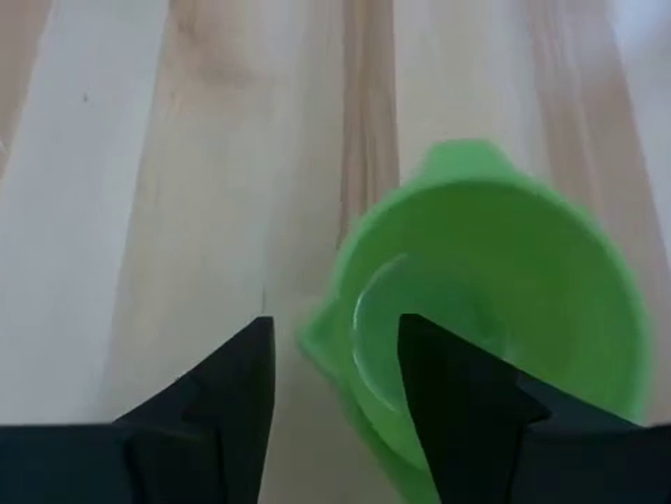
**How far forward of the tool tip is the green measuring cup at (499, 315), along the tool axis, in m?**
approx. 0.02 meters

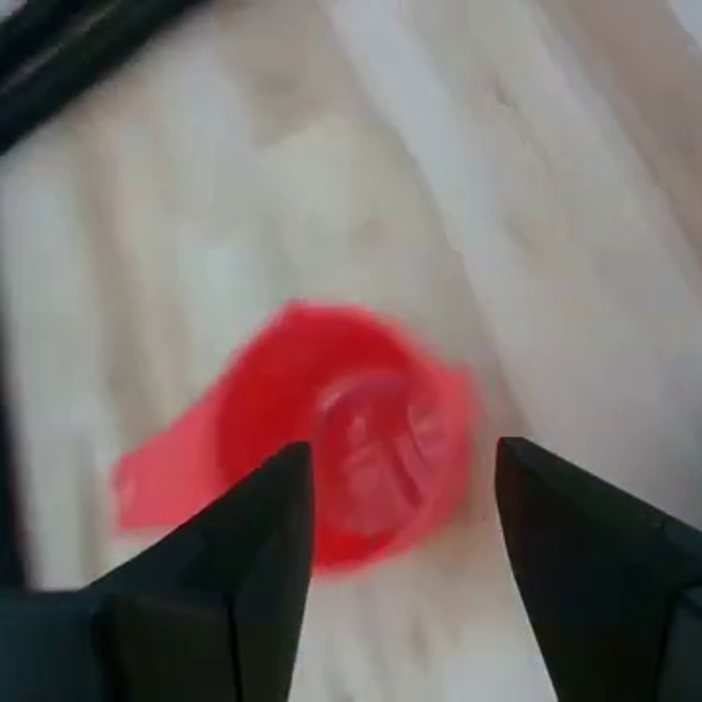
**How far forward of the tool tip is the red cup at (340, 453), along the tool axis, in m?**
approx. 0.11 meters

